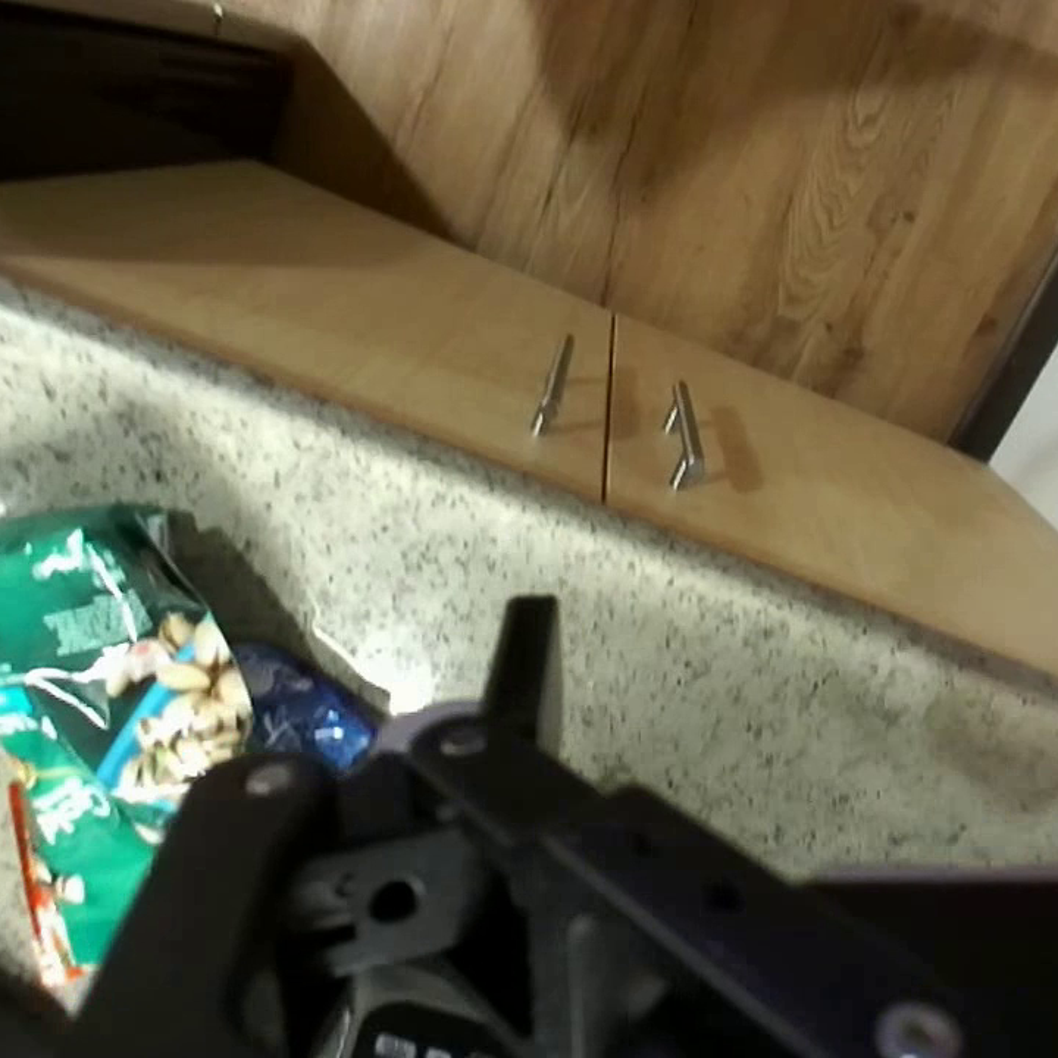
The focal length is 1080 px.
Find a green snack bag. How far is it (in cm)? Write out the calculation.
Location: (74, 614)
Edge pixels: (12, 757), (233, 665)
Size in pixels = sqrt((233 - 12)**2 + (757 - 665)**2) = 239 px
Actual size ~ 9.6 cm
Depth = focal length * actual size / size in pixels = 1080 * 9.6 / 239 = 43.4 cm
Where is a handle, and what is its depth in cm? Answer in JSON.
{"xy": [682, 423], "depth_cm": 72.5}
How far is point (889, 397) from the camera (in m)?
1.327
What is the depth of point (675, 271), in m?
1.261
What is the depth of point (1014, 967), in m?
0.085
